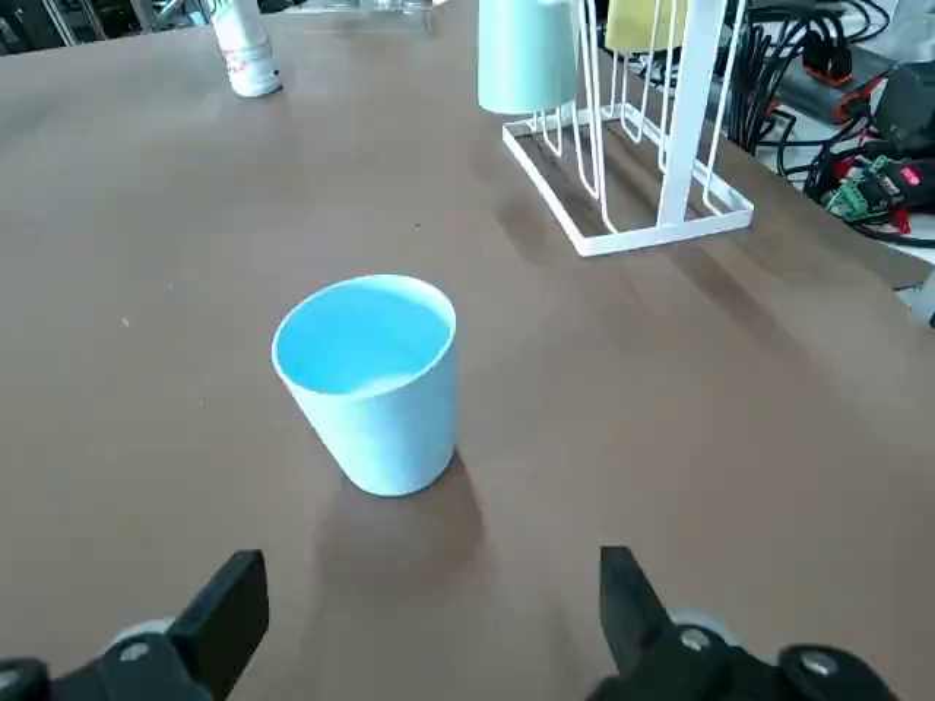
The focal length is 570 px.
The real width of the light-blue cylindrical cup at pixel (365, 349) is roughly 0.069 m.
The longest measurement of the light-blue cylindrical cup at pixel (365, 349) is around 0.099 m.
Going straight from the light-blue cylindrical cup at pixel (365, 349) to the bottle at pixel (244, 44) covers 0.613 m.
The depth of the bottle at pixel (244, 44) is 0.706 m.
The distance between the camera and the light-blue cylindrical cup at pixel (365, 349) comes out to 0.289 m.
